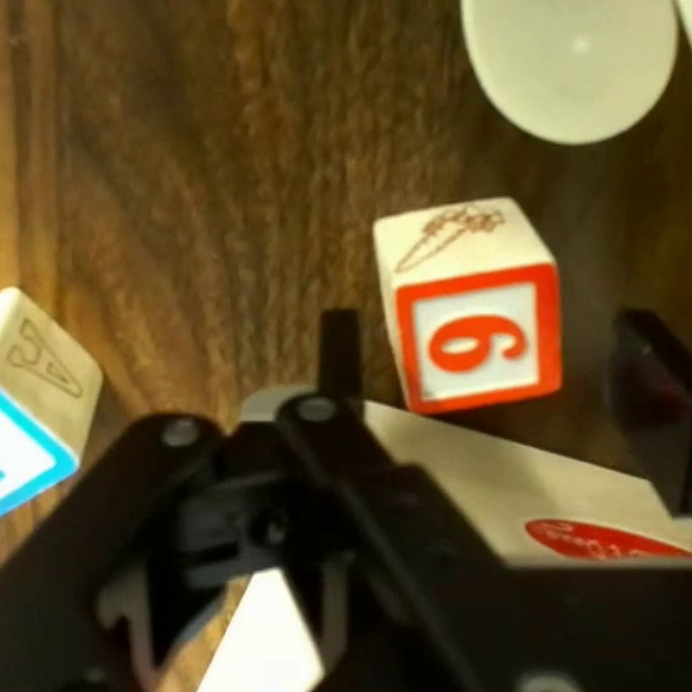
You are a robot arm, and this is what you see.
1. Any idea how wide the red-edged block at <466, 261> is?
Approximately 3.2 cm.
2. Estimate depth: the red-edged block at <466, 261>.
About 16.1 cm from the camera.
